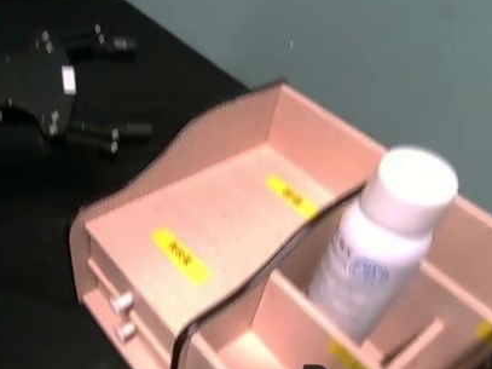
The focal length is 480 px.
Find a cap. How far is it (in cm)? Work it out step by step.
Position in the image: (411, 190)
Endpoints: (388, 228), (433, 153)
Size in the image = sqrt((433 - 388)**2 + (228 - 153)**2) = 87 px
True size ~ 4.0 cm
Distance from the camera = focal length * true size / size in the image = 480 * 4.0 / 87 = 22.1 cm
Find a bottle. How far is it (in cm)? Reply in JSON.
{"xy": [382, 240], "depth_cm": 21.9}
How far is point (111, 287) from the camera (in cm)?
32.7
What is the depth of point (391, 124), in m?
0.489
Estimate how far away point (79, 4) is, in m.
0.759
